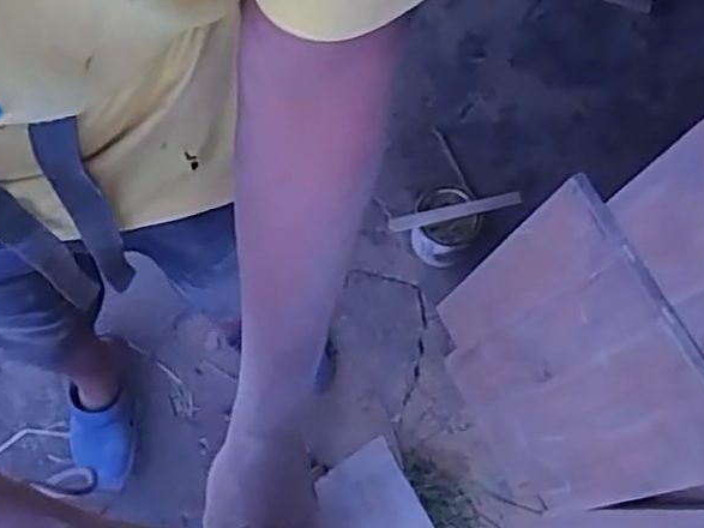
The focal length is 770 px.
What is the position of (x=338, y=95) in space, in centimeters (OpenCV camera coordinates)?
(-0.7, -8.8, 40.1)

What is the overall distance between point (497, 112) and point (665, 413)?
2.228 ft

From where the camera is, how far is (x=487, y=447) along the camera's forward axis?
116.0cm

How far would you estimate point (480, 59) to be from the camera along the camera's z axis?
1.38 meters

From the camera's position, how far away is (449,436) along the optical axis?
118.3cm

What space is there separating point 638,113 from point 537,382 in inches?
23.04

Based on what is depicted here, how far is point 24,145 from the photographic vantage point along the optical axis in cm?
42.0

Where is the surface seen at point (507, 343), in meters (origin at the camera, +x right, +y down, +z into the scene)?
(0.210, 0.107, 1.028)

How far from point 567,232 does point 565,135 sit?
0.52 meters

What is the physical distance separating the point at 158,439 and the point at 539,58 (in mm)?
921

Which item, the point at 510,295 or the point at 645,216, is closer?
the point at 645,216

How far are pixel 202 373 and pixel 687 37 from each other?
3.312ft

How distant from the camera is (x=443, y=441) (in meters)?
1.19

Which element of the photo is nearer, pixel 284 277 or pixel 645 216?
pixel 284 277

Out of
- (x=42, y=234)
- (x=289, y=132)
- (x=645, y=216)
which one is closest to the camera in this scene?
(x=289, y=132)

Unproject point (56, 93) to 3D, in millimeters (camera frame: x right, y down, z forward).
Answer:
(-139, -81, 363)

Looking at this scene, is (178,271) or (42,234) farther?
(178,271)

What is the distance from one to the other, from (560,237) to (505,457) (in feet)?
1.38

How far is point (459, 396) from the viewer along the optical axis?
3.896 feet

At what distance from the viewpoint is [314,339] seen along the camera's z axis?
0.48 metres

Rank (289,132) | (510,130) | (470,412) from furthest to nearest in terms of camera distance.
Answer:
(510,130)
(470,412)
(289,132)

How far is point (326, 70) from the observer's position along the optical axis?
395mm

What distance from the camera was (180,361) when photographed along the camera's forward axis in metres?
1.30
